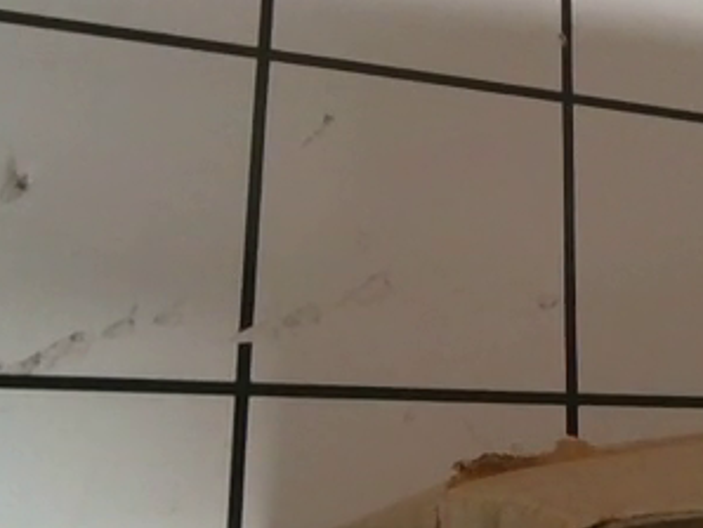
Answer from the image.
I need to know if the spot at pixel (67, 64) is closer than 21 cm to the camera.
no

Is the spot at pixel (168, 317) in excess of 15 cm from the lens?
yes

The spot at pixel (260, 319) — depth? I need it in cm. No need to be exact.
approximately 27 cm

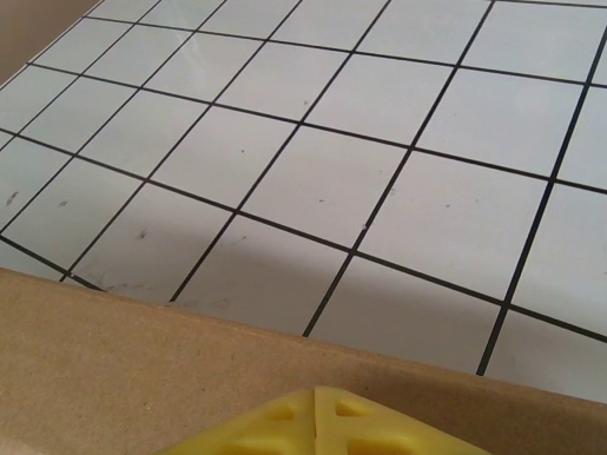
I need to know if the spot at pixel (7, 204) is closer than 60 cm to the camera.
yes

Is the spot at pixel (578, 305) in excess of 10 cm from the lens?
yes

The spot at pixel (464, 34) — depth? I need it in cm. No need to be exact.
approximately 42 cm

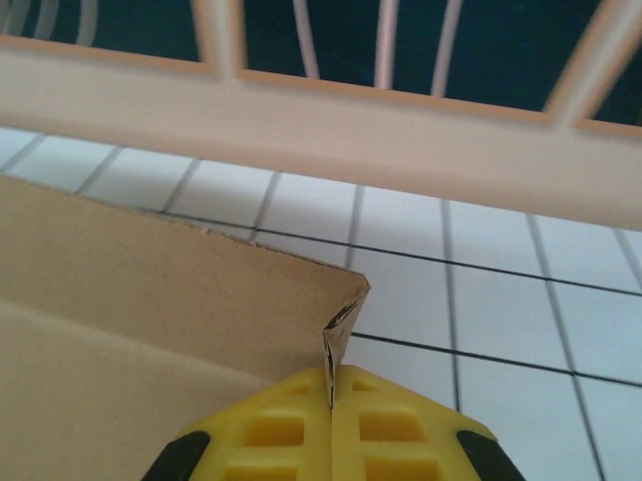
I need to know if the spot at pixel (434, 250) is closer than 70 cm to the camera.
yes

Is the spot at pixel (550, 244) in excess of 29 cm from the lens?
yes

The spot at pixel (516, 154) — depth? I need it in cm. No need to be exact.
approximately 43 cm

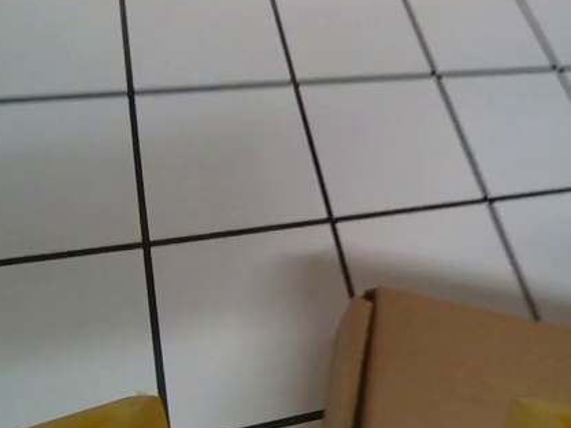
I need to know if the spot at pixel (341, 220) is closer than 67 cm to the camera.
yes

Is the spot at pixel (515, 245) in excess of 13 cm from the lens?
yes

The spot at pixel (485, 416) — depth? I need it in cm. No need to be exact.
approximately 20 cm

